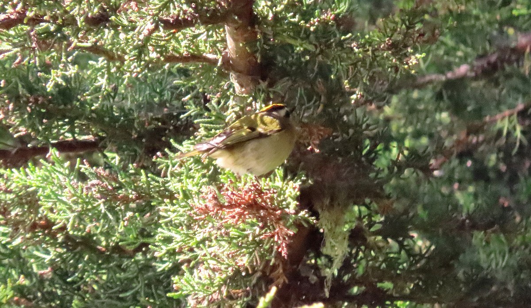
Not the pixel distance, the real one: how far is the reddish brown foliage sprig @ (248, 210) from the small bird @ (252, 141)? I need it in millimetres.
Best guess: 79mm.
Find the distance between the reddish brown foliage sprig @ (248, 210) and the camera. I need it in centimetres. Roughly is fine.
Its depth is about 44cm.
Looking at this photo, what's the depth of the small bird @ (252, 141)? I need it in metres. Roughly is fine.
I'd say 0.51m.
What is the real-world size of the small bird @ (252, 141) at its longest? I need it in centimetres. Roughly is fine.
9cm.
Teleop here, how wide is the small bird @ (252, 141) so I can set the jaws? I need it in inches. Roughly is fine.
2in wide.
